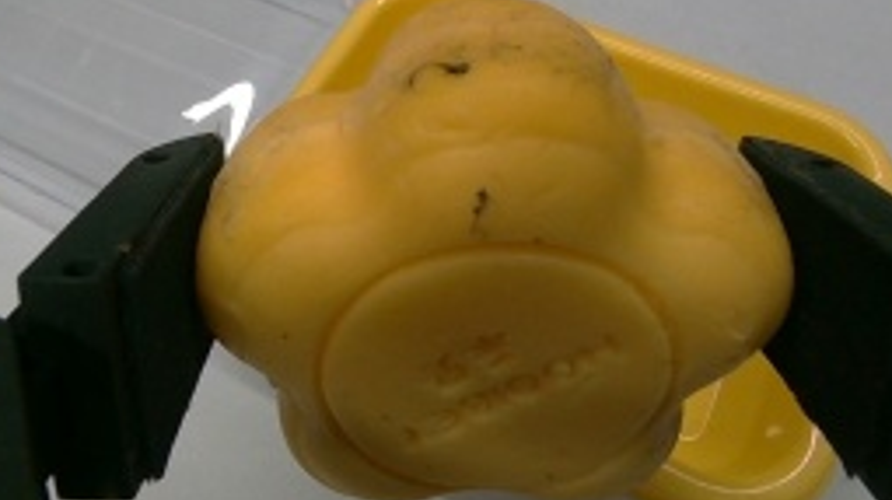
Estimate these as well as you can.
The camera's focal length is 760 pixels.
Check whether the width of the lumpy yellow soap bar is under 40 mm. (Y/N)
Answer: N
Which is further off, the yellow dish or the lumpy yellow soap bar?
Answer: Given the yellow dish and the lumpy yellow soap bar, the farther one from the lens is the yellow dish.
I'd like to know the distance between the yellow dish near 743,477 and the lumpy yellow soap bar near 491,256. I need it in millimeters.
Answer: The actual distance between the yellow dish near 743,477 and the lumpy yellow soap bar near 491,256 is close to 95 mm.
